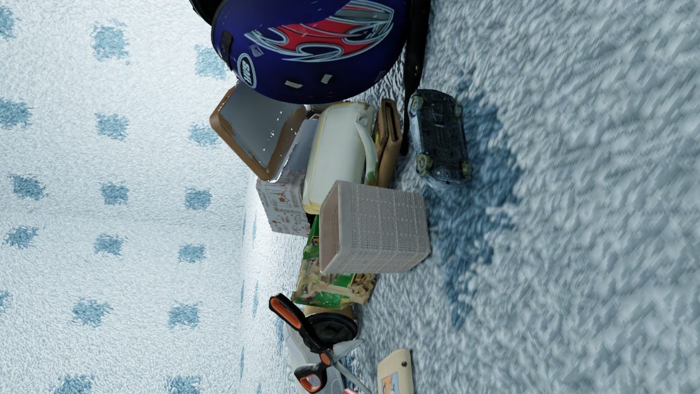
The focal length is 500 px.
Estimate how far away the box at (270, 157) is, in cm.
80.8
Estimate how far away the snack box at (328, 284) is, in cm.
75.7
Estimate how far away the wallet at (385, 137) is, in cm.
68.7
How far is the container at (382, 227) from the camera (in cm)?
59.0
